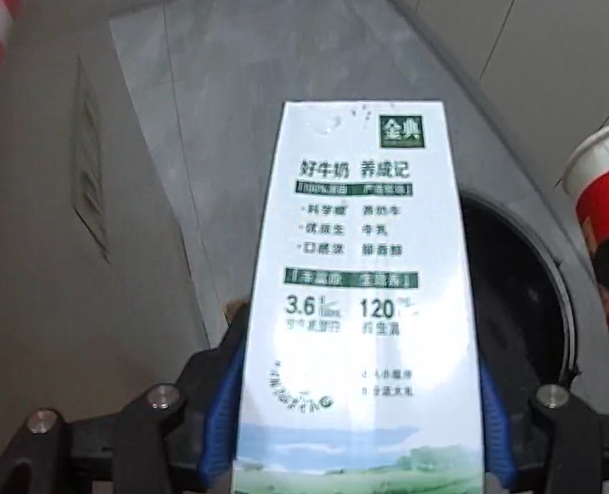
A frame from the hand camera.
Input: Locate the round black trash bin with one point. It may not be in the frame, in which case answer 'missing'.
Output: (523, 289)
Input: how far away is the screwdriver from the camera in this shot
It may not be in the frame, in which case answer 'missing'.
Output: missing
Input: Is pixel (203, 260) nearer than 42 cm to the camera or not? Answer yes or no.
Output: no
